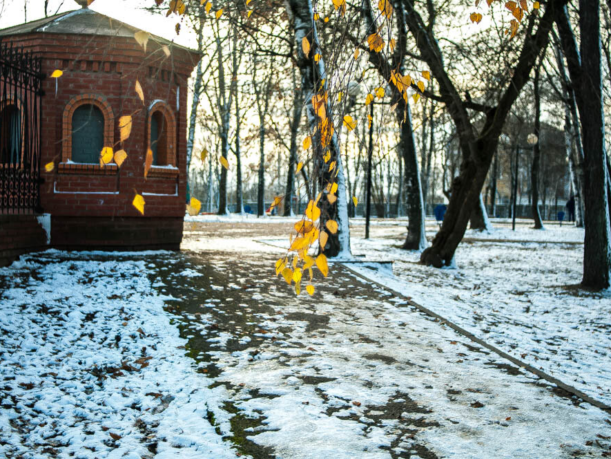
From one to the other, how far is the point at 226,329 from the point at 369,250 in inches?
326

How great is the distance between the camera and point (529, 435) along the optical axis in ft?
11.1

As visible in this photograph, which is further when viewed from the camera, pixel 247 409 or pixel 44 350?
pixel 44 350

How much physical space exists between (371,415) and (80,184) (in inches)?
286

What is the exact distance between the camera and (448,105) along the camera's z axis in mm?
10518

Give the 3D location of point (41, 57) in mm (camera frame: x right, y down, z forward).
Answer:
(-4495, -2935, 8836)

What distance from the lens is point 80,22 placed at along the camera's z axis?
30.9ft

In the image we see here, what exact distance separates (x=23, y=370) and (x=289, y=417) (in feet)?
7.81

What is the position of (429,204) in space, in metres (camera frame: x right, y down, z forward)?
(13.02, -2.58, 55.22)

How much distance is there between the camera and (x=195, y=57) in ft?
32.7

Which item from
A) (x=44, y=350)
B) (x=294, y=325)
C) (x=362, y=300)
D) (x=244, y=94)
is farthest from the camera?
(x=244, y=94)

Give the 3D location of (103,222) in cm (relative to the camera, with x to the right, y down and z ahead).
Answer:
(-358, -12, 919)

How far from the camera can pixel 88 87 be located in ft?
29.8

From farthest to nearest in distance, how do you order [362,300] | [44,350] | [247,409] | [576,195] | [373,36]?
[576,195] > [362,300] > [44,350] > [247,409] > [373,36]

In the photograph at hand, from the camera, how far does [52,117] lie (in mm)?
8862

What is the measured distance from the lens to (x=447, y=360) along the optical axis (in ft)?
16.1

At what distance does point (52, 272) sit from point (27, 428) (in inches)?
168

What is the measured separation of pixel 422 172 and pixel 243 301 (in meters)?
40.5

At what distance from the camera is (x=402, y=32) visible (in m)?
10.9

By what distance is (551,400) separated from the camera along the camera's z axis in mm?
4027

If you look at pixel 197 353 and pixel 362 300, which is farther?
pixel 362 300

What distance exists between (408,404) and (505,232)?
2055cm

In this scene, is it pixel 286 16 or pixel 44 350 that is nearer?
pixel 44 350
